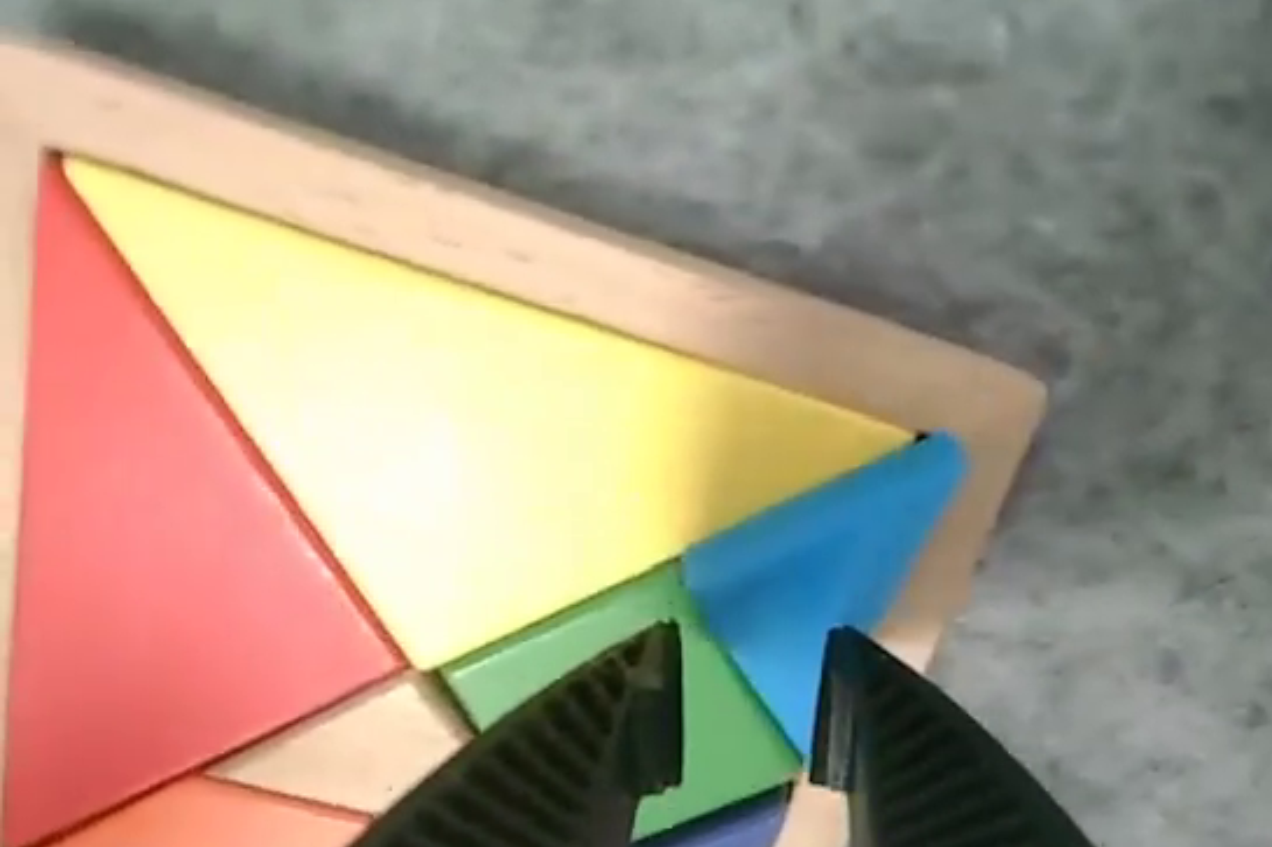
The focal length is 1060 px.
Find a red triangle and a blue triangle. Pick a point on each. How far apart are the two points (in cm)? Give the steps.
Red triangle: at (190, 621), depth ≈ 13.2 cm
Blue triangle: at (818, 563), depth ≈ 12.3 cm
Offset across the image ≈ 7.7 cm
Depth offset = 13.2 - 12.3 = 0.9 cm
Straight-line distance = sqrt(offset across the image^2 + depth offset^2) = sqrt(7.7^2 + 0.9^2) = 7.8 cm
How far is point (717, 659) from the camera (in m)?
0.132
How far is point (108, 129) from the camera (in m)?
0.111
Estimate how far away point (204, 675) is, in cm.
13.4
